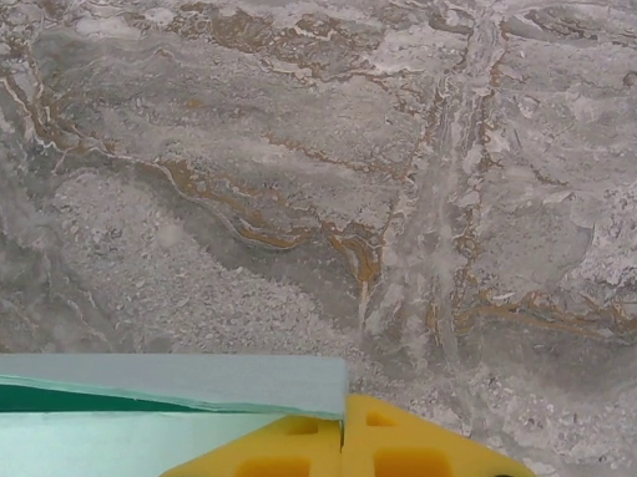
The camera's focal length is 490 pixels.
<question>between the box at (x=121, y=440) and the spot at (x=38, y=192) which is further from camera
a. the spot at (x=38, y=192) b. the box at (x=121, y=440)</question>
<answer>a.</answer>
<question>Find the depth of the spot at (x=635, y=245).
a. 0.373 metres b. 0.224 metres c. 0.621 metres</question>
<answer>b.</answer>
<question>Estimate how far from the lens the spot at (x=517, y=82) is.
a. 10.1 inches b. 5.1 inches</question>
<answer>a.</answer>
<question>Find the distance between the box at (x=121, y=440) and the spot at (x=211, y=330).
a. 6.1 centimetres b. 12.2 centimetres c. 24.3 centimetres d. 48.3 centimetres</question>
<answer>b.</answer>
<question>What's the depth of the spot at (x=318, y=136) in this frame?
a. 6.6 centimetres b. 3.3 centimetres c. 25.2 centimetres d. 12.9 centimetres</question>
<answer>c.</answer>
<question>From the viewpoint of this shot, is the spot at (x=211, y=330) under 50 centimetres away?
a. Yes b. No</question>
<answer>a.</answer>
